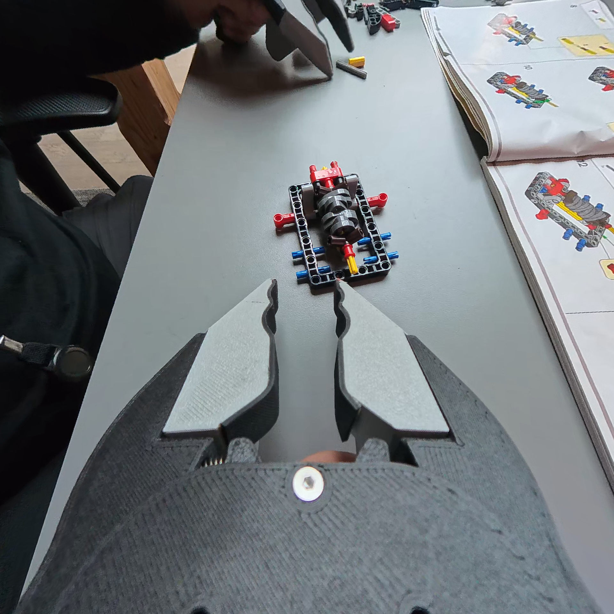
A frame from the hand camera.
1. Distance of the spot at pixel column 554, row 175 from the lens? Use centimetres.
19.8
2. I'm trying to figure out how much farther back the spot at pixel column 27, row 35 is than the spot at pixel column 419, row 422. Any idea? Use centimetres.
18.9
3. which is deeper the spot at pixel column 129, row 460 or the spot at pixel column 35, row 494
spot at pixel column 35, row 494
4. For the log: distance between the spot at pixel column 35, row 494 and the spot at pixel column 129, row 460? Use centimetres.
29.2
